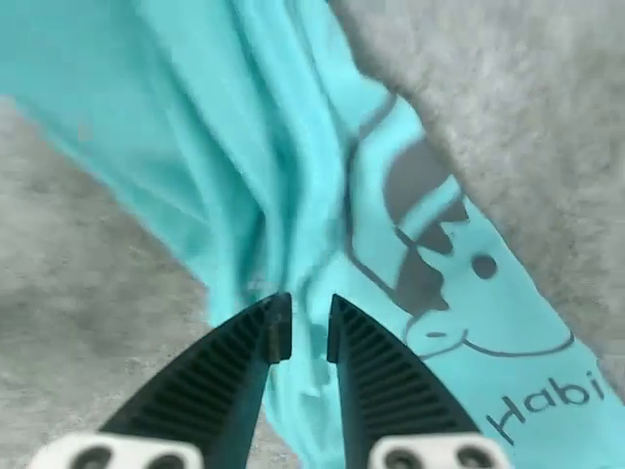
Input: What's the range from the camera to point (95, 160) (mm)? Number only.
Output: 169
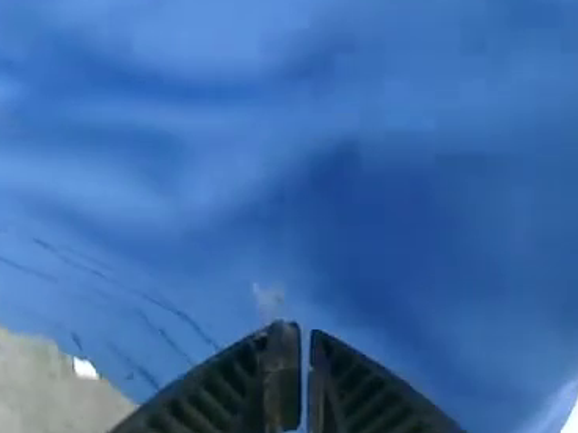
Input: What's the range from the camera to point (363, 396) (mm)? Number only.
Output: 112
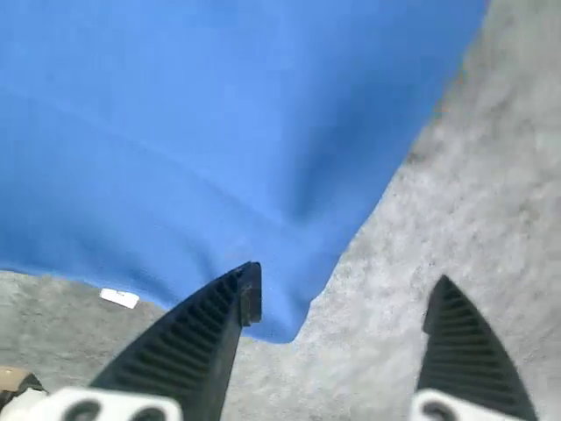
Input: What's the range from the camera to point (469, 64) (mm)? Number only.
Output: 141
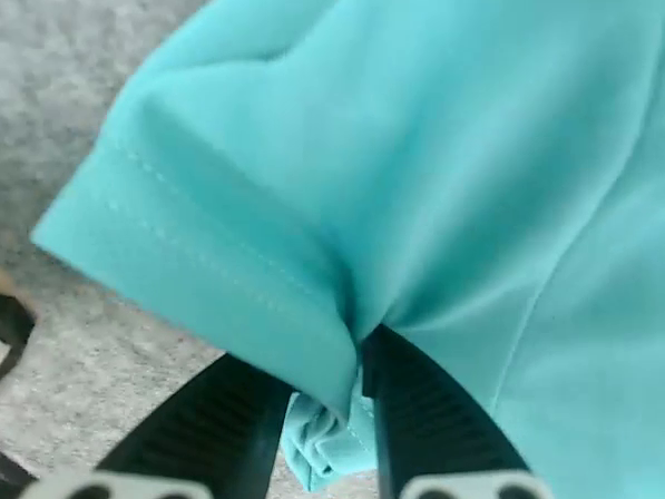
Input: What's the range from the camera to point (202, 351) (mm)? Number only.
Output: 125
